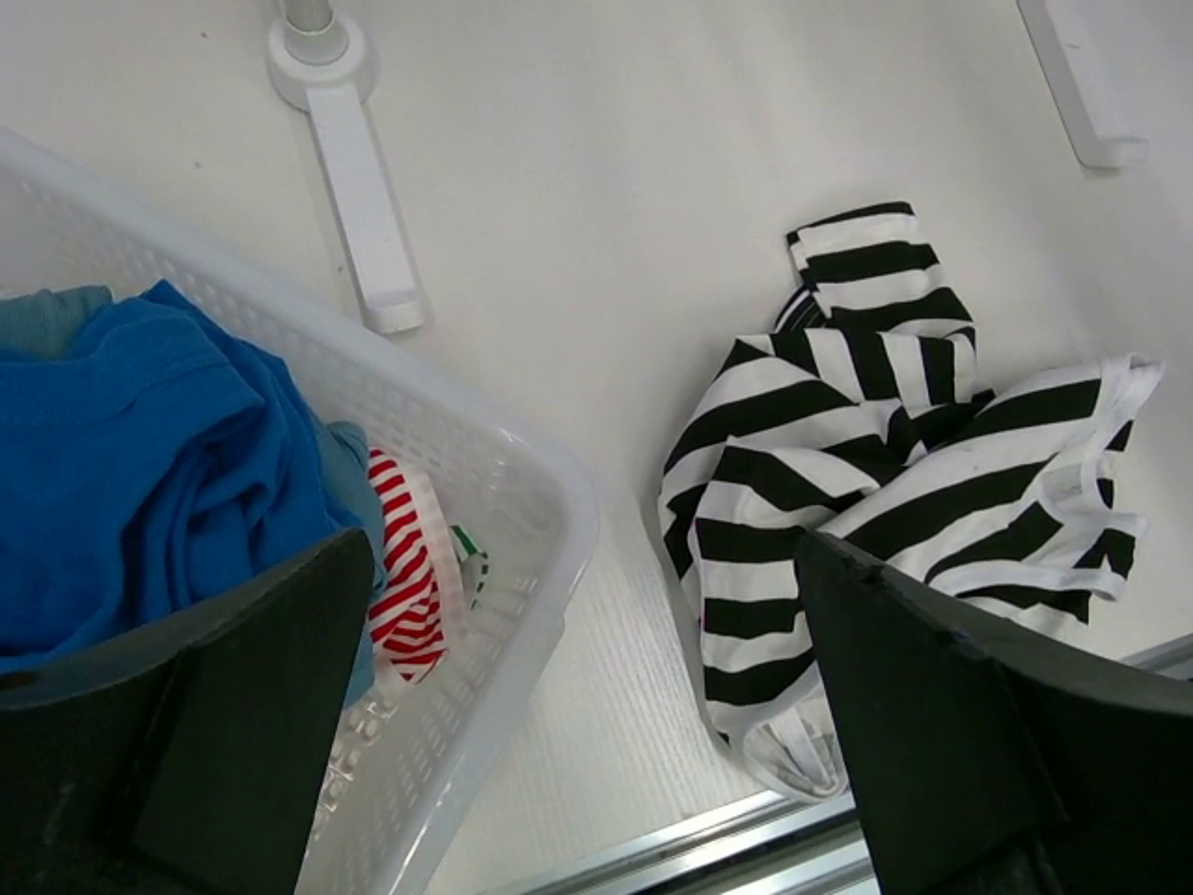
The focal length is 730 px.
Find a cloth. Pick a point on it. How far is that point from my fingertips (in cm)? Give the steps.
Where the fingertips would meet: at (589, 548), depth ≈ 14.9 cm
Cloth: at (843, 424), depth ≈ 37.3 cm
Forward = object depth - fingertip depth = 37.3 - 14.9 = 22.4 cm
Right of the fingertips ≈ 12.8 cm
Down from the fingertips ≈ -3.5 cm
Straight-line distance = √(forward² + right² + down²) = √(22.4² + 12.8² + (-3.5)²) = 26.0 cm
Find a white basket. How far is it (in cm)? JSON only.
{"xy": [71, 232], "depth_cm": 32.2}
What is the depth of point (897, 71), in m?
0.503
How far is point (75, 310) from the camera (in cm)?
31.2
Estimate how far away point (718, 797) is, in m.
0.372
